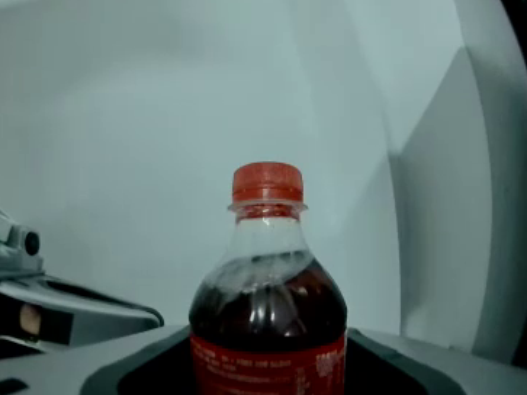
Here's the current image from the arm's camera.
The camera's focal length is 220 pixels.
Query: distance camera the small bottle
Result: 6.1 centimeters
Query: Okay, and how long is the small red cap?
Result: 2.7 centimeters
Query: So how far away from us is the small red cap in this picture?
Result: 7.9 centimeters
